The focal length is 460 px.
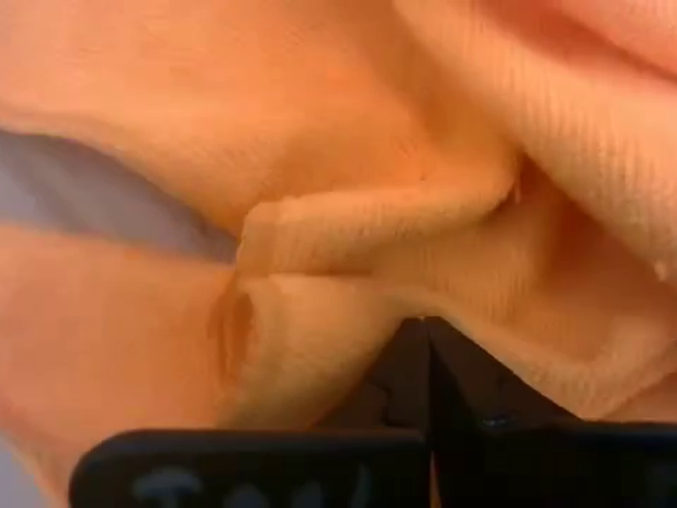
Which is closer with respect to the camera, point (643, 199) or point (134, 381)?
point (643, 199)

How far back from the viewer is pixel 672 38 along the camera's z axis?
95 millimetres

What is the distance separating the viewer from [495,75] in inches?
3.88

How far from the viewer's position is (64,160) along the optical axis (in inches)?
4.43

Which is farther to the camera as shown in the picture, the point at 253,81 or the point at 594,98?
the point at 253,81

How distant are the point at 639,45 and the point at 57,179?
0.138 m

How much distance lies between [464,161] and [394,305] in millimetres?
37

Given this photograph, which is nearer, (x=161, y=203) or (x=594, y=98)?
(x=594, y=98)

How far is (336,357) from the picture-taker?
95 millimetres

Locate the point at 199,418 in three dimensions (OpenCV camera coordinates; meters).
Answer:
(-0.031, 0.037, 0.105)

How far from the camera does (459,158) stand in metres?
0.106

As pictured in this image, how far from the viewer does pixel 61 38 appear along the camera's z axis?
0.109m

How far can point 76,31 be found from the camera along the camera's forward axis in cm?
11.0

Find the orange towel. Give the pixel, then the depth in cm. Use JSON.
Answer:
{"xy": [387, 305], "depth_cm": 10.2}

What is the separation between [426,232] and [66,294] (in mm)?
84

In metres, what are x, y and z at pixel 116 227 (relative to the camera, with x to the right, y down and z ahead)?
(-0.053, -0.006, 0.114)

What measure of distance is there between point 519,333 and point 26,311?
11.3 centimetres

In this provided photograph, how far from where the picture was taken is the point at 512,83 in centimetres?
9.7
